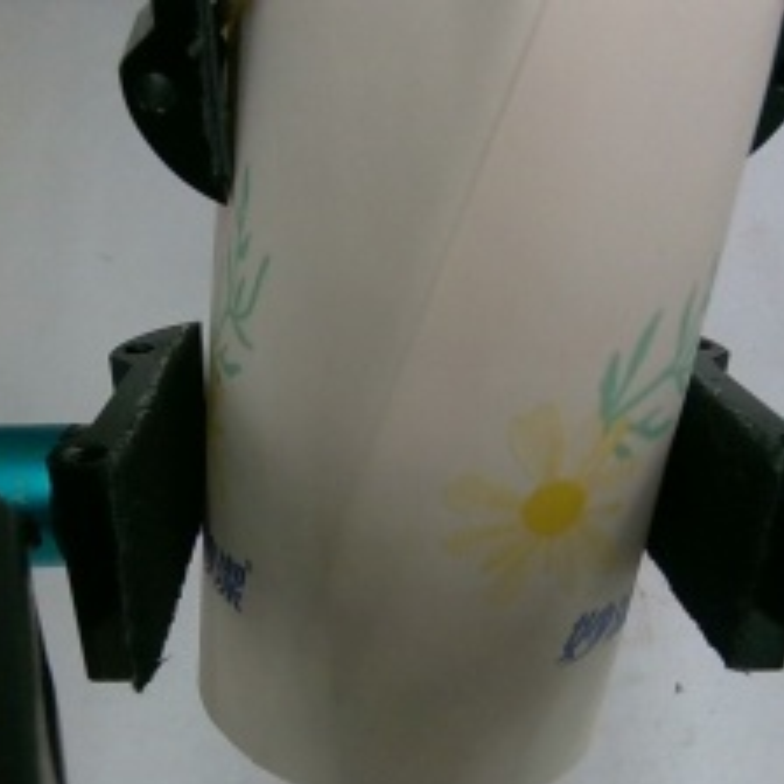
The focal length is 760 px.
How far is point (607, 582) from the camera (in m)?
0.074
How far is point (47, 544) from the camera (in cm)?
7.1
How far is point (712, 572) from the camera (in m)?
0.076
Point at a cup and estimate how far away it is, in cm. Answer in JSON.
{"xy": [414, 264], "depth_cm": 6.0}
